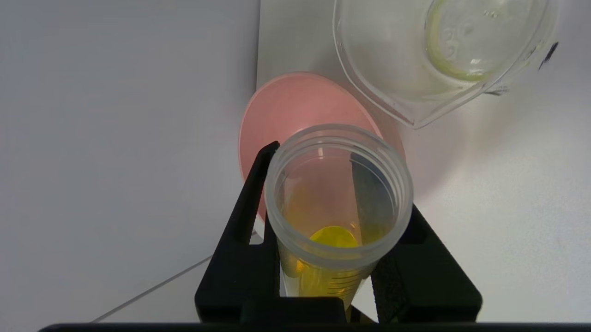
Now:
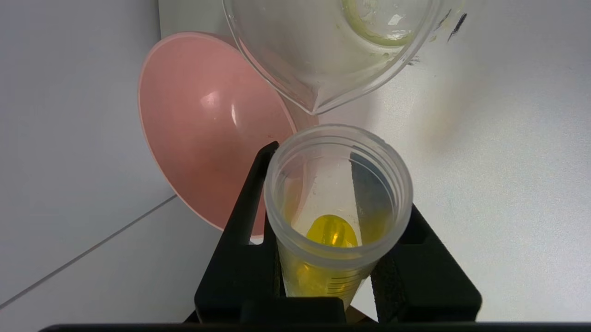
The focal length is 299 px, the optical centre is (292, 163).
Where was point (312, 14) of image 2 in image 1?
[396, 58]
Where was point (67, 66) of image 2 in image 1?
[185, 110]
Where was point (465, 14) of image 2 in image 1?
[557, 43]
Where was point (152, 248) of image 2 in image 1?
hidden
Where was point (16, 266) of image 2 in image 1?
[120, 280]
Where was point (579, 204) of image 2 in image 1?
out of view
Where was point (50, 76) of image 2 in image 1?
[172, 117]
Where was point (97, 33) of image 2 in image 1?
[209, 85]
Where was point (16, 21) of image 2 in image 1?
[160, 75]
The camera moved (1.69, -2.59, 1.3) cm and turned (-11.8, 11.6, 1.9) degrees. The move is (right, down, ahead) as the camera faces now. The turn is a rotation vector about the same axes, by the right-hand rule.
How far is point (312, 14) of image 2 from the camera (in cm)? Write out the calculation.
Same point in image 1: (396, 58)
Lens distortion: small
Without the rotation = (396, 58) rotated by (11.8, -11.6, -1.9) degrees = (334, -13)
Disparity in y = -13 - 14 = -27 px
Pixels from centre = -13 - 163 = -176 px
Depth = (focal length * move down - pixels from centre * move ahead) / disparity = (299 * (-2.59) - (-176) * 1.3) / (-27) = (-774.41 - (-228.8)) / (-27) = -545.61 / (-27) = 20.2 cm
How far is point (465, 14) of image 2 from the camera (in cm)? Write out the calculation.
Same point in image 1: (557, 43)
Lens distortion: small
Without the rotation = (557, 43) rotated by (11.8, -11.6, -1.9) degrees = (480, -19)
Disparity in y = -19 - 14 = -33 px
Pixels from centre = -19 - 163 = -182 px
Depth = (focal length * move down - pixels from centre * move ahead) / disparity = (299 * (-2.59) - (-182) * 1.3) / (-33) = (-774.41 - (-236.6)) / (-33) = -537.81 / (-33) = 16.3 cm
